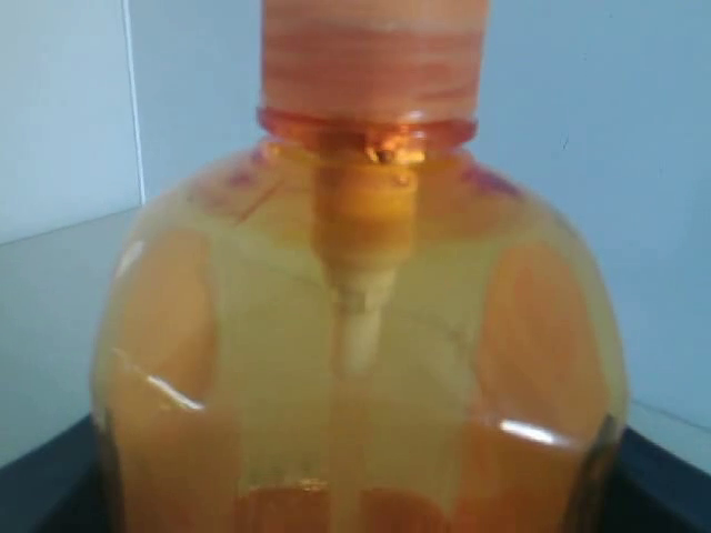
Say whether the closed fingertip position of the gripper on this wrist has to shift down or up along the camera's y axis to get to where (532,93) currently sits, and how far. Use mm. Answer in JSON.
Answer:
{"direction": "up", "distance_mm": 130}

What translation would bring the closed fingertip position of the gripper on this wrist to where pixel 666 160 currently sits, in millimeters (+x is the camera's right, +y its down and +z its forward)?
(188, -81, 212)

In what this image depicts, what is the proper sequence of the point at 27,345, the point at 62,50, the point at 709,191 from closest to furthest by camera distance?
1. the point at 709,191
2. the point at 27,345
3. the point at 62,50

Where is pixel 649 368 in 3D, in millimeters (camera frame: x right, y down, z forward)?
(201, 86, 376)

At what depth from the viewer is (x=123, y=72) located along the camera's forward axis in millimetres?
594

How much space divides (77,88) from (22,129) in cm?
6.8

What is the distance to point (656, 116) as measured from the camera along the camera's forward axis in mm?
328

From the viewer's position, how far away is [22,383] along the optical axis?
38.5 cm

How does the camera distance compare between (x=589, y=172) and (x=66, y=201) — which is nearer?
(x=589, y=172)

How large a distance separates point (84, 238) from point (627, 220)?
0.527 meters

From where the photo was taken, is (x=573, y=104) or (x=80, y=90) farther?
(x=80, y=90)

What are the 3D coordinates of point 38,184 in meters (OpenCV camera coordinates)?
(-0.325, -0.058, 0.569)

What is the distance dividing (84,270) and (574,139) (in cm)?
45.0

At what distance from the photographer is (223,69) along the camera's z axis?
0.523 m

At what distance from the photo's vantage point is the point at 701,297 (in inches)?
13.53

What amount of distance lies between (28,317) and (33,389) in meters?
0.108

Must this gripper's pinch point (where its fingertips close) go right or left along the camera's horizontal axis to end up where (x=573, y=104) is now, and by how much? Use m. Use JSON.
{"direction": "right", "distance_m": 0.141}

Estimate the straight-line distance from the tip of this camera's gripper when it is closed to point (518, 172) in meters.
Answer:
0.302

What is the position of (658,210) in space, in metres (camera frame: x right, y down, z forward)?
(0.189, -0.019, 0.343)

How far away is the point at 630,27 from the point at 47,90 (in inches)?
20.31

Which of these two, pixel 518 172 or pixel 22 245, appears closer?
pixel 518 172

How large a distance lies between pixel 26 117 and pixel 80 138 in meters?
0.056

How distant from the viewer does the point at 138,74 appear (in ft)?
1.967

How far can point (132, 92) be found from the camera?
60.6 centimetres

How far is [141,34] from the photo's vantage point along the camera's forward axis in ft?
1.893

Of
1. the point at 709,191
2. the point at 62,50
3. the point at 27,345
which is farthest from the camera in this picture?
the point at 62,50

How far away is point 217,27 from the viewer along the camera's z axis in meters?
0.510
